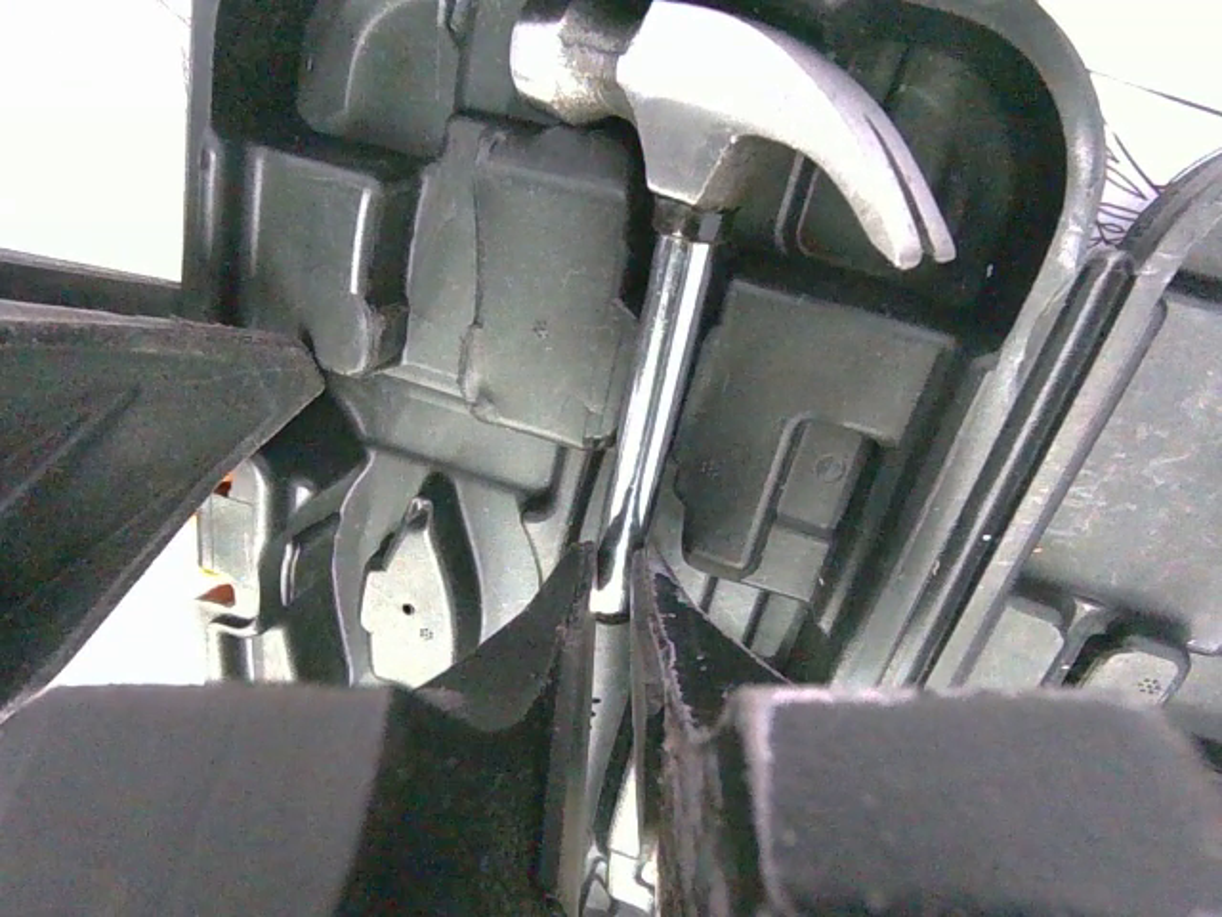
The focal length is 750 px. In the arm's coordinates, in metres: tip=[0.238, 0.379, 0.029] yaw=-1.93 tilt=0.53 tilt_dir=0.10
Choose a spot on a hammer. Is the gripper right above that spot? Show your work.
Hammer: at (711, 85)
Spot straight below the gripper: (616, 555)
Error right in the picture ≈ 0.017 m
Error up in the picture ≈ 0.083 m
Picture right, in the arm's axes = (cos(yaw), sin(yaw)) = (cos(-1.93), sin(-1.93)) = (-0.352, -0.936)
Picture up, in the arm's axes = (-sin(yaw), cos(yaw)) = (0.936, -0.352)
Move = error right × picture right + error up × picture up = 0.017 × (-0.352, -0.936) + 0.083 × (0.936, -0.352) = (0.072, -0.045) m
Target = tip + move = (0.238, 0.379) + (0.072, -0.045) = (0.310, 0.334) m
Distance to move = √(0.072² + (-0.045)²) = 0.085 m
Lined up (within 0.02 m)? 0.085 ≥ 0.02, so no
